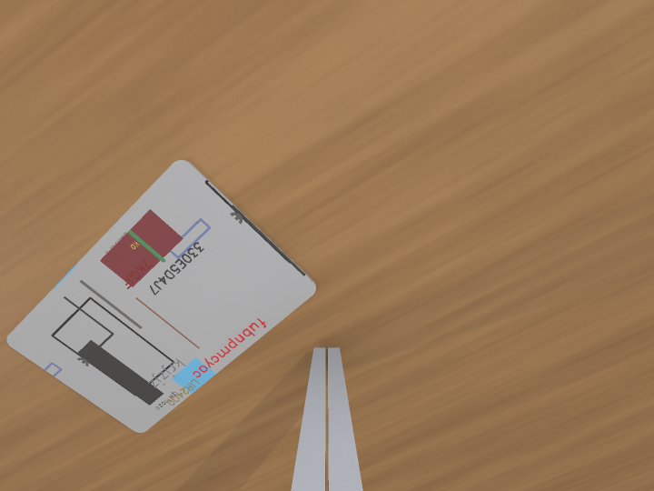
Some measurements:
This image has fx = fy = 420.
**According to the camera on the gripper, do we move up or down to point at the card at 163,301?**
In the picture, up.

**My fingers vs the card at 163,301: how far apart, left to right?**
0.049 metres to the left, more or less.

